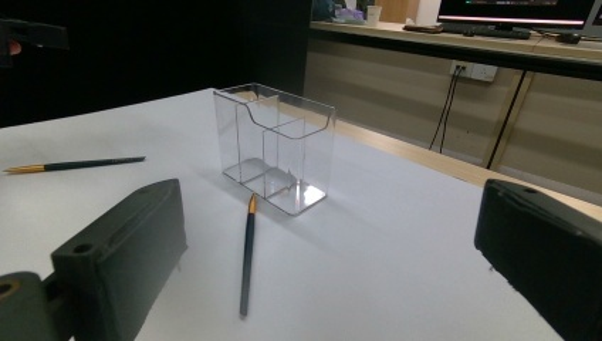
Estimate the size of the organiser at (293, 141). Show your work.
Real span ≈ 12.5 cm
Edge pixels: (267, 200), (276, 90)
Span in the image = √((276 - 267)² + (200 - 90)²) = 110 px
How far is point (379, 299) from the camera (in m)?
0.226
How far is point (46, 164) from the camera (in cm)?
37.7
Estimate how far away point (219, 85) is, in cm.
110.8
